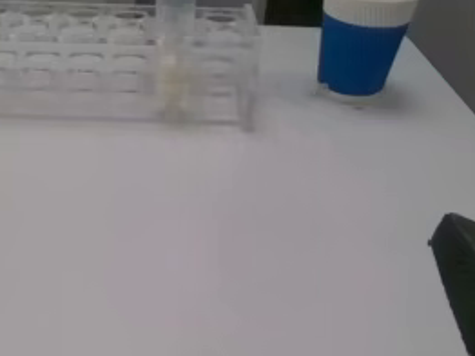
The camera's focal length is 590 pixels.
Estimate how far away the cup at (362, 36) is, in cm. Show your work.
Real size: about 6.5 cm
Opposite edges: (323, 22), (397, 50)
Size in pixels = sqrt((397 - 323)^2 + (50 - 22)^2) = 79 px
Depth = focal length * real size / size in pixels = 590 * 6.5 / 79 = 48.5 cm
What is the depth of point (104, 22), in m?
0.46
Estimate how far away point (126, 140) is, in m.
0.45
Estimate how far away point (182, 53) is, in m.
0.44
